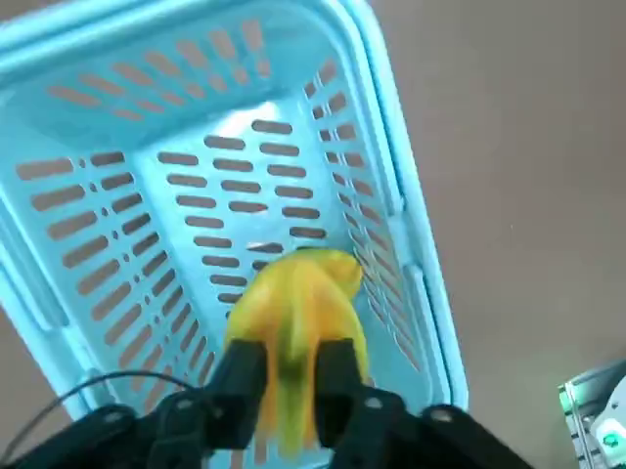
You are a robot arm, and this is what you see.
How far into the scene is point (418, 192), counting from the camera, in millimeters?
The camera is 205 millimeters from point (418, 192).
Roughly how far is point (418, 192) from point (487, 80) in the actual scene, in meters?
0.237 meters or so.
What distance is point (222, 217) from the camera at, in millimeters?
378 millimeters or so.
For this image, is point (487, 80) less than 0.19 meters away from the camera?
Nope
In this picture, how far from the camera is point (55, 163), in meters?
Point (55, 163) sits about 0.249 meters away.
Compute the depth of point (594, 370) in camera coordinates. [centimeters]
I'd say 46.9 centimeters.
